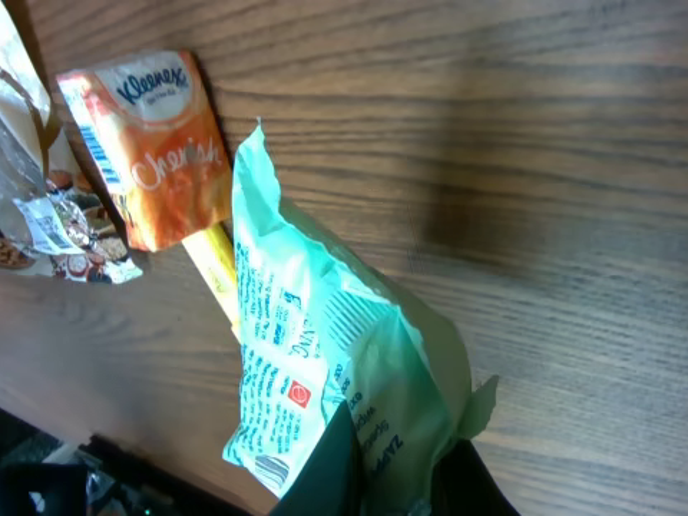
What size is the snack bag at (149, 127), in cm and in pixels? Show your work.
True size ≈ 7.3 cm
Endpoints: (120, 60), (196, 231)
Size in pixels = √((196 - 120)² + (231 - 60)²) = 187 px
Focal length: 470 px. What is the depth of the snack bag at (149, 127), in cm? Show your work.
Distance = focal length × true size / size in pixels = 470 × 7.3 / 187 = 18.3 cm
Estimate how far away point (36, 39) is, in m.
0.252
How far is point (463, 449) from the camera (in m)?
0.071
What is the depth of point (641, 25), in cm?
12.7
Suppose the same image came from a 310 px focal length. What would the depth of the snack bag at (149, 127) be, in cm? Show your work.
Distance = focal length × true size / size in pixels = 310 × 7.3 / 187 = 12.1 cm
